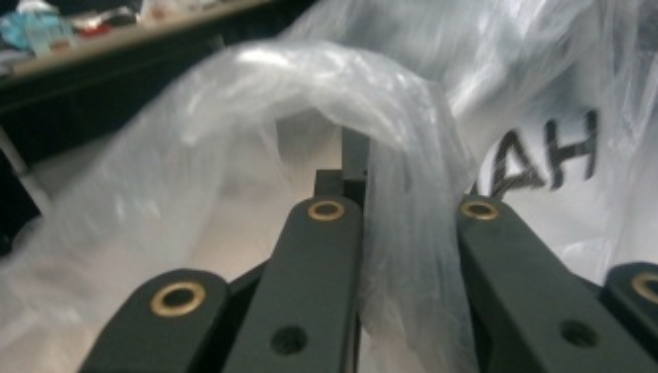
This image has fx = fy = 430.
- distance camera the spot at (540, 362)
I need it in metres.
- Roughly 0.049 m.
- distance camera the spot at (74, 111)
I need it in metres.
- Roughly 1.407 m.
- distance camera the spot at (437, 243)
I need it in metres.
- Roughly 0.077 m.
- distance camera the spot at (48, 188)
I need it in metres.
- Roughly 1.416 m.
